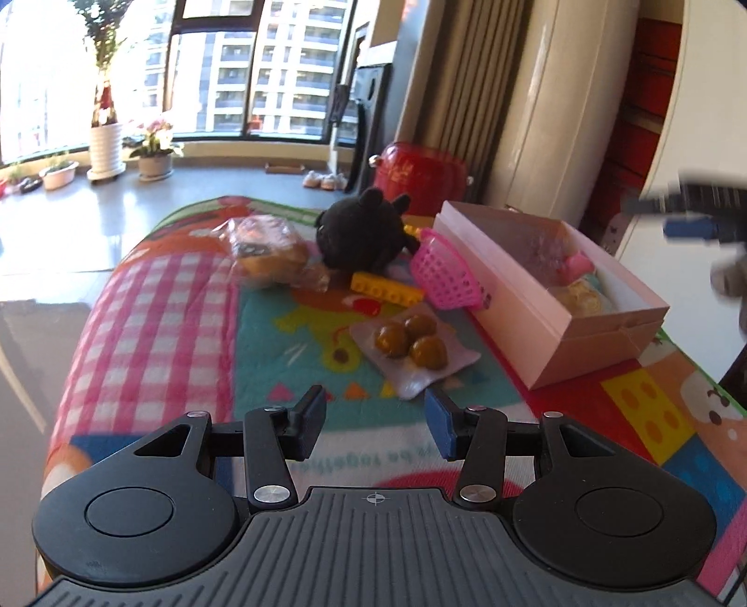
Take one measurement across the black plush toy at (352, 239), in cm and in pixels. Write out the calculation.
True size: about 8.0 cm
Edge pixels: (318, 251), (403, 222)
Apparent size = sqrt((403 - 318)^2 + (251 - 222)^2) = 90 px
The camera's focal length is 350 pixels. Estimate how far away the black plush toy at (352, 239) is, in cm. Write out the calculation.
Distance from the camera = focal length * true size / apparent size = 350 * 8.0 / 90 = 31.1 cm
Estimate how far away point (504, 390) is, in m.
0.234
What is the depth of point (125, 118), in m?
2.040
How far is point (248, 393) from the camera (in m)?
0.191
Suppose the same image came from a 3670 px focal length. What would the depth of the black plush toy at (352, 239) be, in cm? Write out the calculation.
Distance from the camera = focal length * true size / apparent size = 3670 * 8.0 / 90 = 326.2 cm
